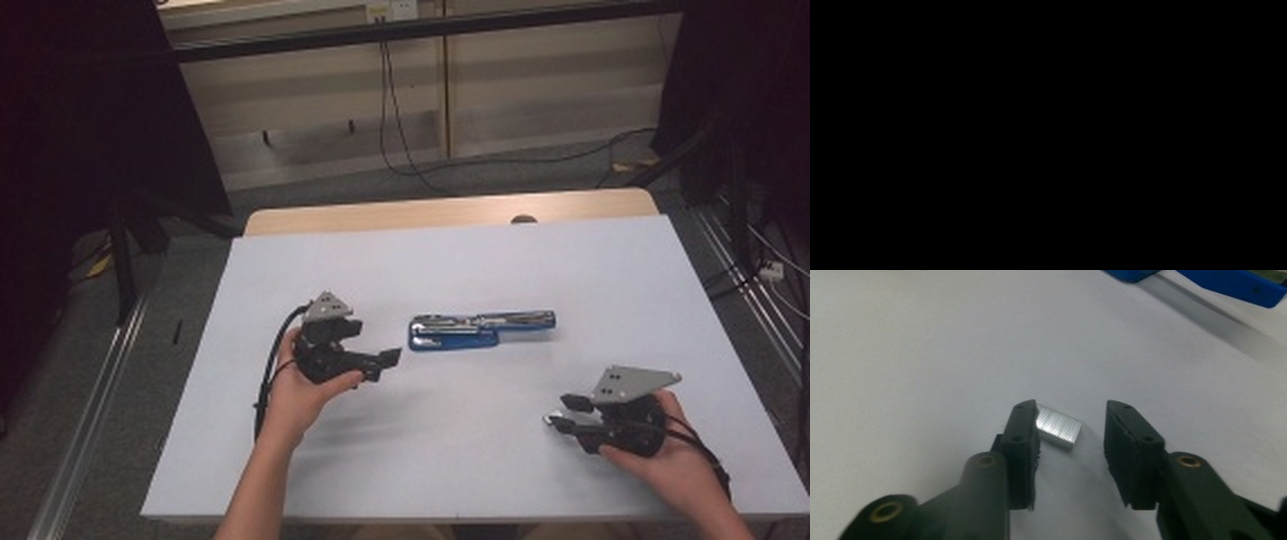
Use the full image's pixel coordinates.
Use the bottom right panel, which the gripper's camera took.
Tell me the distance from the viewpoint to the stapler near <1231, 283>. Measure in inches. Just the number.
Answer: 5.5
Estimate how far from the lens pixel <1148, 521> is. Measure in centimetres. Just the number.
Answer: 10.0
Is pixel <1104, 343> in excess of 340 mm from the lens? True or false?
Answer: false
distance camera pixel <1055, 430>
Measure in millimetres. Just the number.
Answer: 111
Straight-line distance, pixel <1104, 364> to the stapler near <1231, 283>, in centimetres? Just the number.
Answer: 8.5
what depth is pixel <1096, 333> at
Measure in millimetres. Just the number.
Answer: 156
